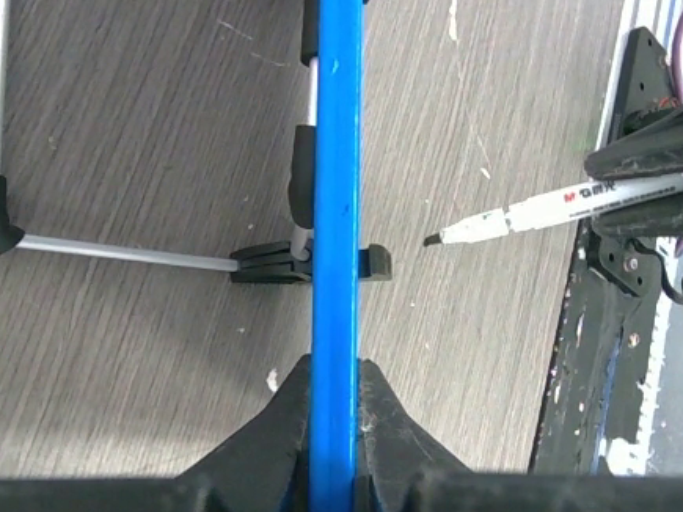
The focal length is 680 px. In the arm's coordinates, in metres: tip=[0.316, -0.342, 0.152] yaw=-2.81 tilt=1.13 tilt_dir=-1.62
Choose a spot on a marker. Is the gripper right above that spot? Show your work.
Marker: at (592, 198)
Spot straight below the gripper: (119, 372)
Offset right in the image ≈ 0.085 m
Offset up in the image ≈ 0.050 m
Image right, in the arm's axes = (cos(yaw), sin(yaw)) = (cos(-2.81), sin(-2.81)) = (-0.946, -0.326)
Image up, in the arm's axes = (-sin(yaw), cos(yaw)) = (0.326, -0.946)
Move = offset right * image right + offset up * image up = 0.085 * (-0.946, -0.326) + 0.050 * (0.326, -0.946) = (-0.064, -0.075) m
Goal = tip + move = (0.316, -0.342) + (-0.064, -0.075) = (0.252, -0.417) m
Length of the move = sqrt((-0.064)^2 + (-0.075)^2) = 0.099 m
Lined up (within 0.02 m)? 0.099 >= 0.02, so no
